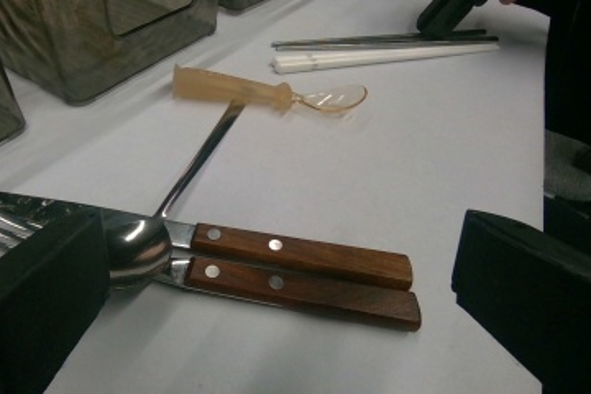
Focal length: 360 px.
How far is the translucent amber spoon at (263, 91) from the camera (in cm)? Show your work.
Actual span: about 13.4 cm
Opposite edges: (172, 82), (360, 102)
Apparent span = sqrt((360 - 172)^2 + (102 - 82)^2) = 189 px
Depth = focal length * actual span / apparent span = 360 * 13.4 / 189 = 25.5 cm
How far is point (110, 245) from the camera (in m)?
0.131
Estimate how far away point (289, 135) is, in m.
0.227
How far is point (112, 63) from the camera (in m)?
0.221
